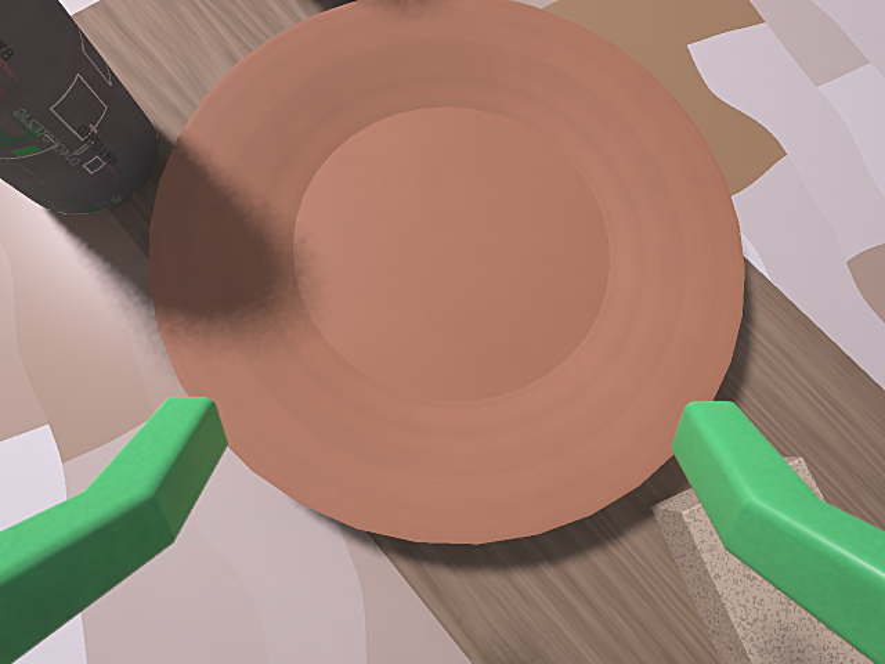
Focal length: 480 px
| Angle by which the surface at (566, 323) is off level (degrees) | 0 |
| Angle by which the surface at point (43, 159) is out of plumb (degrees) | 0 |
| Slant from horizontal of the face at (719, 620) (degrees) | 90 |
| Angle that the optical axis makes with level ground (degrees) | 75 |
